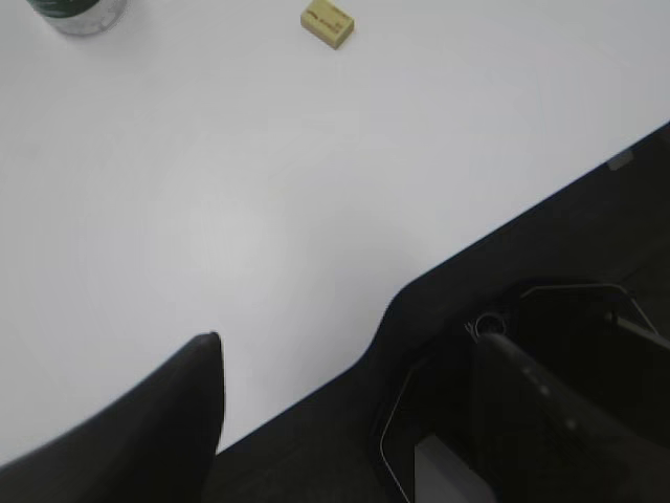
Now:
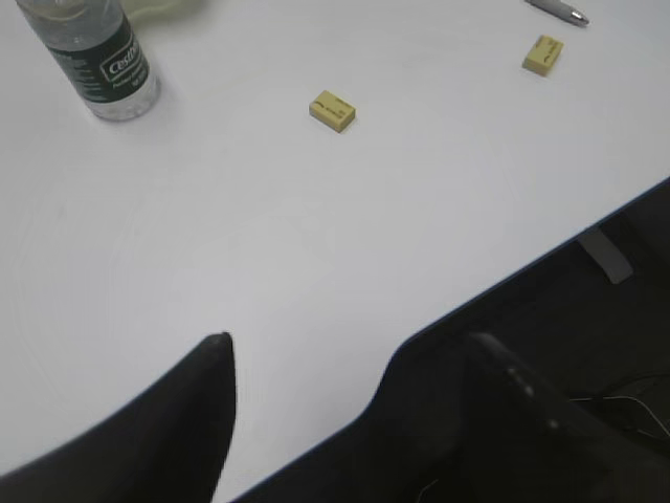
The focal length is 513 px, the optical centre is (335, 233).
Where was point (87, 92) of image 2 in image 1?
[42, 7]
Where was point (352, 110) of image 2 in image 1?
[350, 22]
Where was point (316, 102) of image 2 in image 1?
[309, 11]
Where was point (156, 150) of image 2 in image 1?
[128, 72]
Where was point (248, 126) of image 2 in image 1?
[231, 41]
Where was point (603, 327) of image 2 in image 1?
[597, 216]
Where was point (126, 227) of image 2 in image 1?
[104, 166]
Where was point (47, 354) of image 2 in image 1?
[38, 305]
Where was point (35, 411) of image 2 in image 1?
[34, 362]
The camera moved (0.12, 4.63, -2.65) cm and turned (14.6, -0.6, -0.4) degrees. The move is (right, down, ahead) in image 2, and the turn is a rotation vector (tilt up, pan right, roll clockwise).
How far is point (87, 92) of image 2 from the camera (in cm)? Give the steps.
Same point in image 1: (42, 7)
Lens distortion: small
Corrected for the turn = (42, 7) rotated by (-14.6, 0.6, 0.4) degrees = (71, 149)
Disparity in y = 149 − 92 = 57 px
Pixels from centre = 149 − 233 = -84 px
Depth = (focal length × move down − pixels from centre × move ahead) ÷ disparity = (513 × 4.63 − (-84) × (-2.65)) ÷ 57 = (2375.19 − 222.6) ÷ 57 = 2152.59 ÷ 57 = 37.8 cm
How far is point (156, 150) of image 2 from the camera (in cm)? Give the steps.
Same point in image 1: (128, 72)
Lens distortion: small
Corrected for the turn = (128, 72) rotated by (-14.6, 0.6, 0.4) degrees = (144, 207)
Disparity in y = 207 − 150 = 57 px
Pixels from centre = 207 − 233 = -26 px
Depth = (focal length × move down − pixels from centre × move ahead) ÷ disparity = (513 × 4.63 − (-26) × (-2.65)) ÷ 57 = (2375.19 − 68.9) ÷ 57 = 2306.29 ÷ 57 = 40.5 cm
